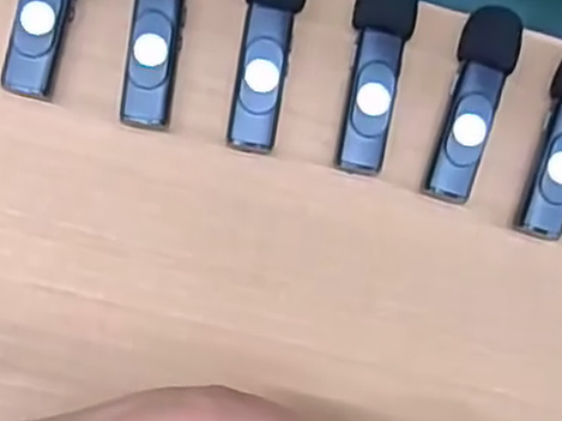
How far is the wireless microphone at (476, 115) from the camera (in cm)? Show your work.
Opposite edges: (501, 7), (452, 202)
Actual size across the line of sight ≈ 6.6 cm
Apparent size = √((501 - 452)² + (202 - 7)²) = 201 px
Focal length ≈ 900 px
Depth = focal length × actual size / apparent size = 900 × 6.6 / 201 = 29.6 cm
